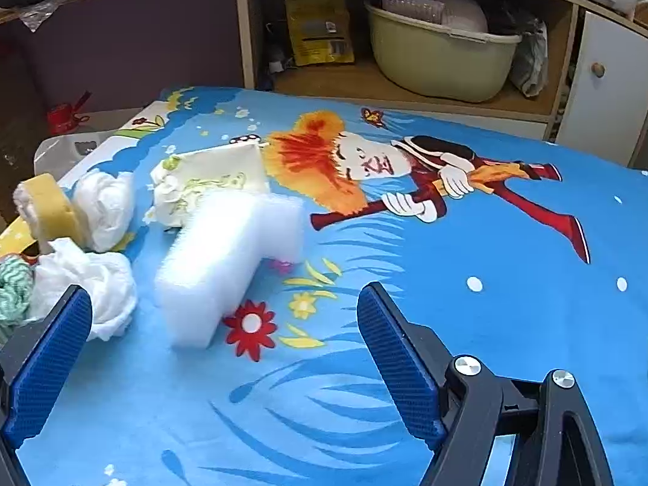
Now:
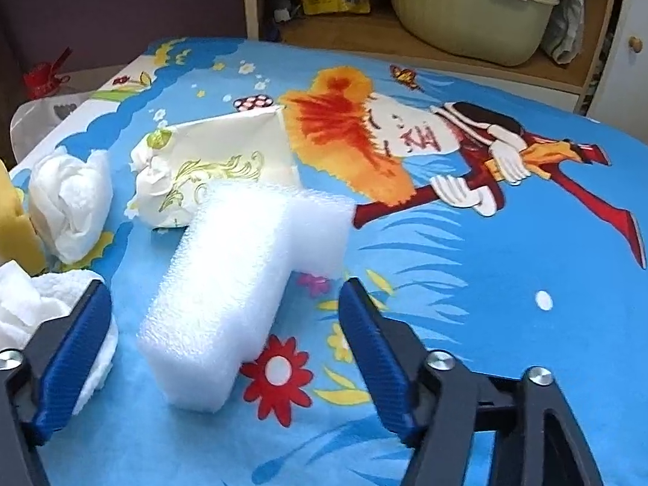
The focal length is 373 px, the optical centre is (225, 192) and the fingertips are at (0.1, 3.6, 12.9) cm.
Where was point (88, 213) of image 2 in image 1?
[119, 214]
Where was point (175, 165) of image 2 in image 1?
[182, 182]
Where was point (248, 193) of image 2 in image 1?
[228, 196]
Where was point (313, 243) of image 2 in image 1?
[277, 235]
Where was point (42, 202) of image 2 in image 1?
[86, 204]
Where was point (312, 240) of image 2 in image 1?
[276, 232]
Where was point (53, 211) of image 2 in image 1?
[93, 211]
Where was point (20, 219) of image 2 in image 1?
[69, 214]
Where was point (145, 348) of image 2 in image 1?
[155, 308]
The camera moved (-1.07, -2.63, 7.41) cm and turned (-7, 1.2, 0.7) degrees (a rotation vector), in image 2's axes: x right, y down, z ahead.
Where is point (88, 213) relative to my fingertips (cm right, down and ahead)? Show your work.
In image 1: (119, 214)
Lens distortion: small
Without the rotation = (119, 214) rotated by (7, -1.2, -0.7) degrees = (110, 170)
Parallax in y = 170 - 213 = -43 px
Pixels from centre = 170 - 192 = -22 px
Depth = (focal length * move down - pixels from centre * move ahead) / parallax = (373 * (-2.63) - (-22) * 7.41) / (-43) = (-980.99 - (-163.02)) / (-43) = -817.97 / (-43) = 19.0 cm
Right of the camera ≈ -7.4 cm
Down from the camera ≈ 1.1 cm
From the fingertips = (right, down, depth) - fingertips = (-7.4, 1.1, 19.0) - (0.1, 3.6, 12.9) = (-7.5, -2.5, 6.1) cm
Between the fingers? no
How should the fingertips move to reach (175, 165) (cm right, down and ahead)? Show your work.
In image 1: (182, 182)
Lens distortion: small
Without the rotation = (182, 182) rotated by (7, -1.2, -0.7) degrees = (173, 137)
Parallax in y = 137 - 165 = -28 px
Pixels from centre = 137 - 192 = -55 px
Depth = (focal length * move down - pixels from centre * move ahead) / parallax = (373 * (-2.63) - (-55) * 7.41) / (-28) = (-980.99 - (-407.55)) / (-28) = -573.44 / (-28) = 20.5 cm
Right of the camera = (x - centre x) * depth / focal length = (175 - 225) * 20.5 / 373 = -2.7 cm
Down from the camera = (y - centre y) * depth / focal length = (165 - 192) * 20.5 / 373 = -1.5 cm
From the fingertips = (right, down, depth) - fingertips = (-2.7, -1.5, 20.5) - (0.1, 3.6, 12.9) = (-2.8, -5.1, 7.6) cm
Between the fingers? no
